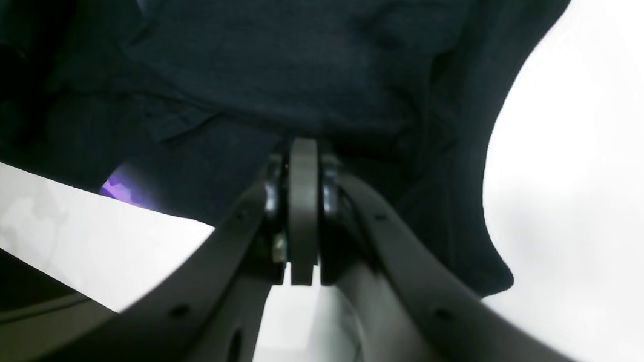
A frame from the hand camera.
the spot at <276, 34> camera depth ... 7.5 inches
the spot at <160, 186> distance from lens ... 8.8 inches
the spot at <71, 261> distance to camera ... 10.2 inches
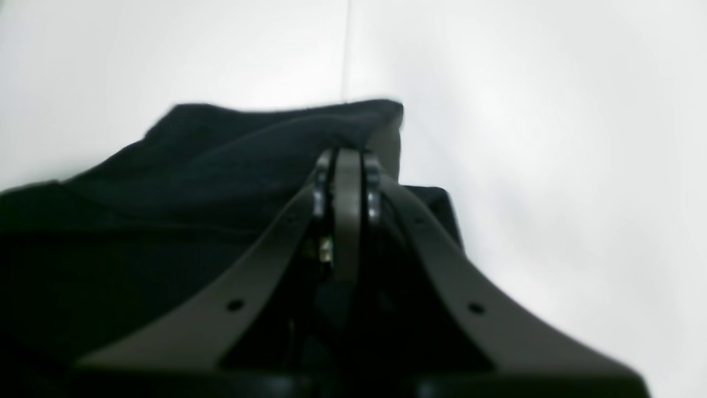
the spot at <552, 27> camera depth ... 7.1 inches
the spot at <675, 270> distance from lens ... 6.1 inches
the spot at <696, 187> distance to camera ... 6.2 inches
